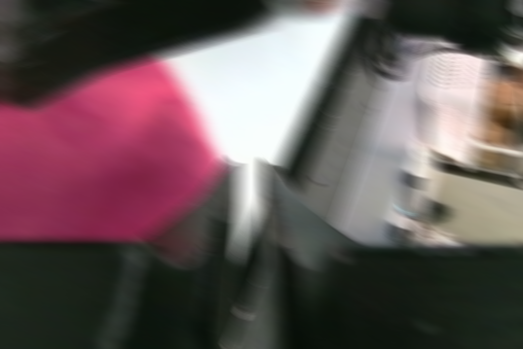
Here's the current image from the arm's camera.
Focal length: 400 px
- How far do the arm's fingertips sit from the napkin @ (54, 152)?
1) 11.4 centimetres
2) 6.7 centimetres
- 2
